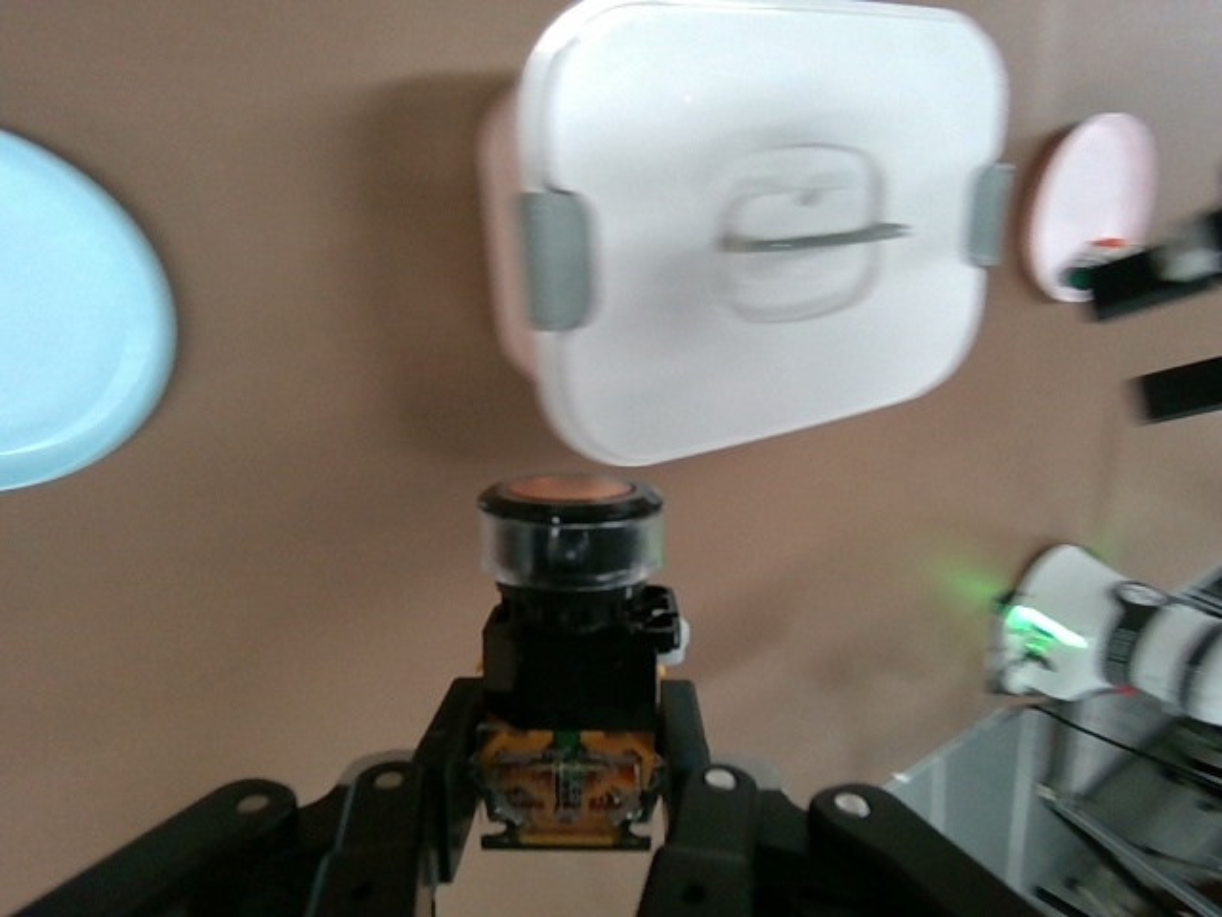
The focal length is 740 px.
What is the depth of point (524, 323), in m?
0.430
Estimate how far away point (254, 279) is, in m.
0.435
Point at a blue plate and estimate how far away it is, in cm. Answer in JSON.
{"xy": [86, 306], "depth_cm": 39.6}
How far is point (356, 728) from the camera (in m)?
0.559
